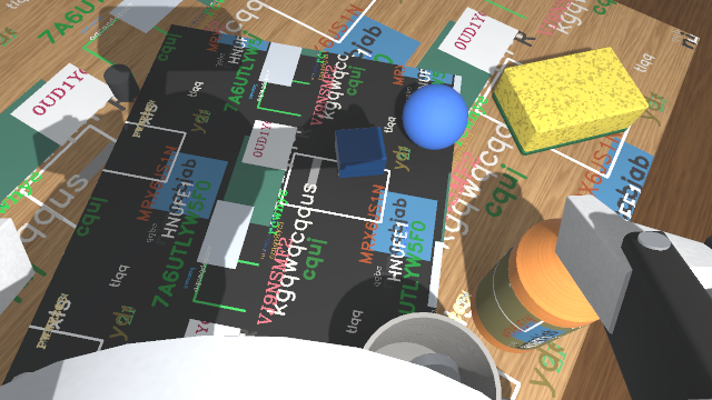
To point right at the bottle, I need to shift 118 mm right and 136 mm down.
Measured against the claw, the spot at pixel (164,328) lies left.
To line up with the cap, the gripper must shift left.
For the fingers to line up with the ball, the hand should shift 88 mm right.
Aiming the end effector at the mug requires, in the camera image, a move down.
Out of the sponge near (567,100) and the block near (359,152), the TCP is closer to the block.
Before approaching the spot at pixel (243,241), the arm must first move 68 mm left and 175 mm down.
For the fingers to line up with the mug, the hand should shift 76 mm right.
